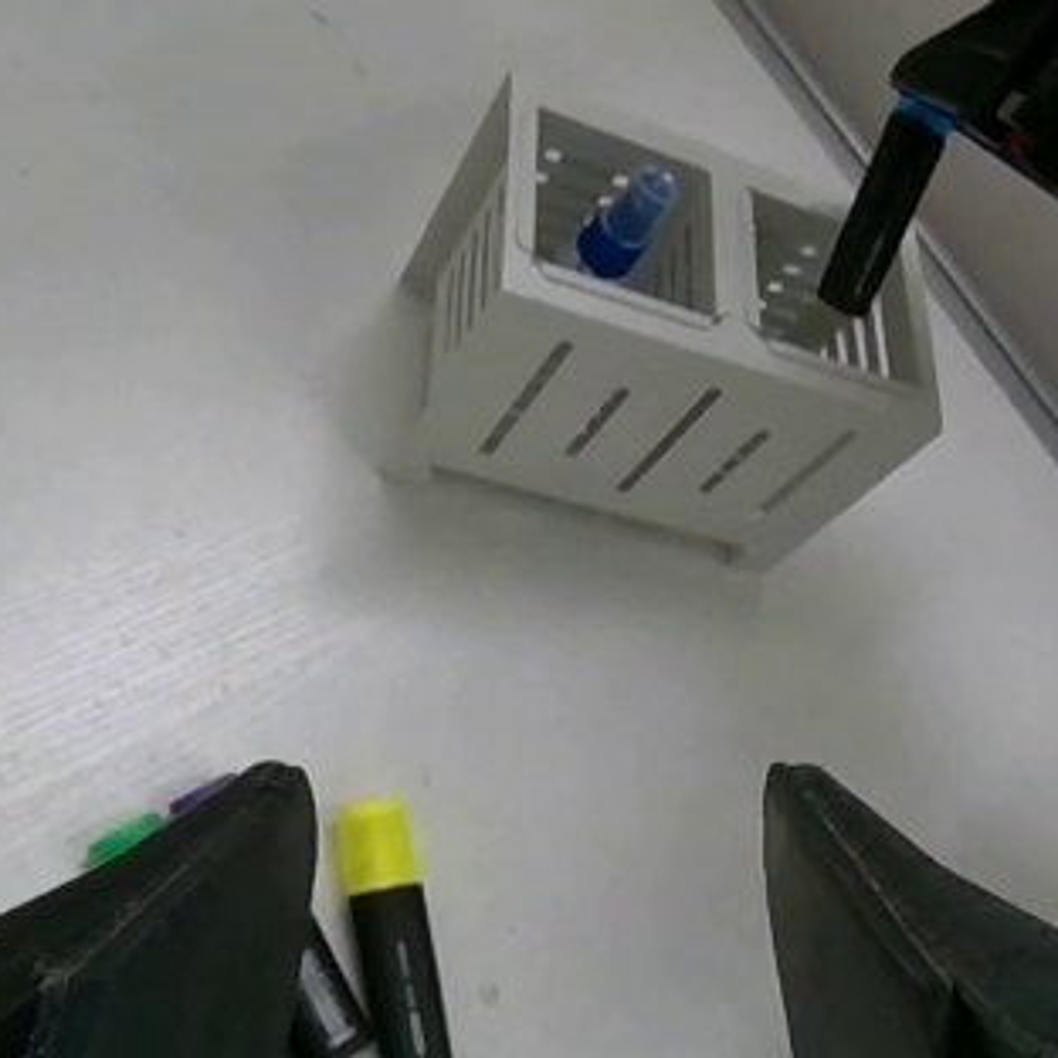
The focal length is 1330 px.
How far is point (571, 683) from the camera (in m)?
0.552
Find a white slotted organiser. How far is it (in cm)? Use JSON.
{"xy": [693, 395], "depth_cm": 50.0}
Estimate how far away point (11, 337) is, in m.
0.499
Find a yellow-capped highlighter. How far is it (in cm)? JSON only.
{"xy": [378, 863], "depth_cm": 46.9}
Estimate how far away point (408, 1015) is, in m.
0.455
